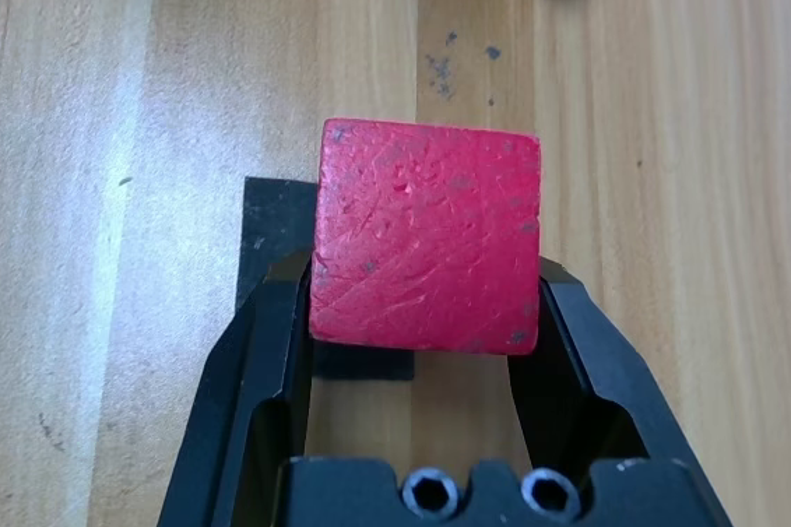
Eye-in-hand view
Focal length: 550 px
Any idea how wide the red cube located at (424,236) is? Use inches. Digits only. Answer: 1.6
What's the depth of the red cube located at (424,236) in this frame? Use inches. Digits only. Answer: 3.9
